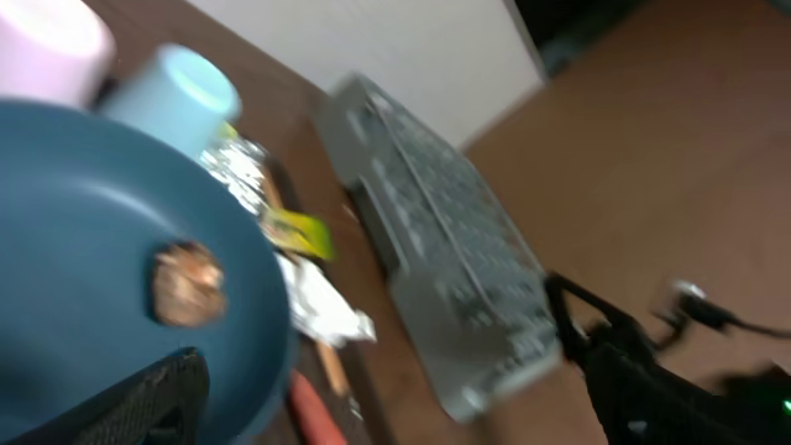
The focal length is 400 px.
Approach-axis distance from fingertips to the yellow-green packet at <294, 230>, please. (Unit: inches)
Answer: 10.4 inches
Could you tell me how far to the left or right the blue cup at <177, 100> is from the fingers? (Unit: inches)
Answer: 5.6 inches to the left
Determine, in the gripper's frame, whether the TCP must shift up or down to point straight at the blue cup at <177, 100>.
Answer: up
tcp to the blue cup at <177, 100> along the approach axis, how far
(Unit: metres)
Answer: 0.193 metres
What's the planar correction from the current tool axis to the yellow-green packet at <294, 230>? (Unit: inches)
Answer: 3.8 inches to the left and 3.9 inches down
